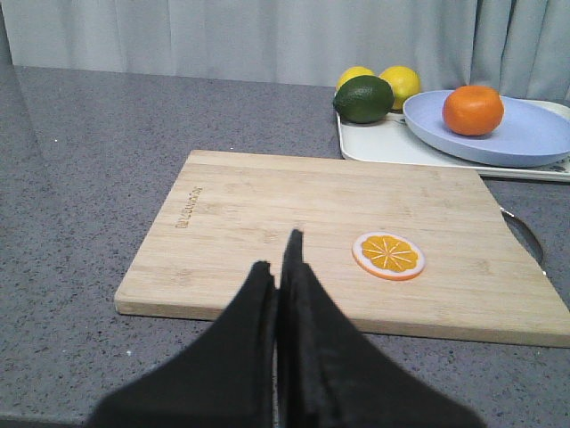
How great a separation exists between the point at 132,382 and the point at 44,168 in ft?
1.631

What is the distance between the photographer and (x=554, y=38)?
0.736 meters

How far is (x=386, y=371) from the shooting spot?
7.0 cm

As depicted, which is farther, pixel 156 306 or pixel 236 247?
pixel 236 247

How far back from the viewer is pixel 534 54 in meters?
0.757

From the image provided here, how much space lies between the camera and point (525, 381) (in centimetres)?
28.7

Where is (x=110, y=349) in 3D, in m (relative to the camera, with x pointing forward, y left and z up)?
(0.292, 0.116, -0.103)

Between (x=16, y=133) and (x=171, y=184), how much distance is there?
0.806 feet

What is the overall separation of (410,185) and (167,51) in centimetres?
51.8

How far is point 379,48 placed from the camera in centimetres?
76.0

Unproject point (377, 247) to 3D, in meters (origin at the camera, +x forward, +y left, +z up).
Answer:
(0.366, -0.077, -0.045)

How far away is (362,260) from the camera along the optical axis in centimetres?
35.0

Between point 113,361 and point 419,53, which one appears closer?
point 113,361

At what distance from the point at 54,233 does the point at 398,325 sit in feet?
0.994

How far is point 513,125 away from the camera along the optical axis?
2.114 feet

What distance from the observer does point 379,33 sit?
74.7cm

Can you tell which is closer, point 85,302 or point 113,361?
point 113,361

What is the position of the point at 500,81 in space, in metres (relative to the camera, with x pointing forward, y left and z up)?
(0.780, -0.381, 0.199)

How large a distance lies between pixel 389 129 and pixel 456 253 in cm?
29.4

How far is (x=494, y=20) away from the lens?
0.719 metres

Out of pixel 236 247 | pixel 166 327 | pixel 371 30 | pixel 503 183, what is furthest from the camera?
pixel 371 30

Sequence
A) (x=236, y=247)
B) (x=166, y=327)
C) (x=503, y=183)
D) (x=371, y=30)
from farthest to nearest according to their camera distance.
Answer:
(x=371, y=30) > (x=503, y=183) > (x=236, y=247) > (x=166, y=327)

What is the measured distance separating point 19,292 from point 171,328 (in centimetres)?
12.3
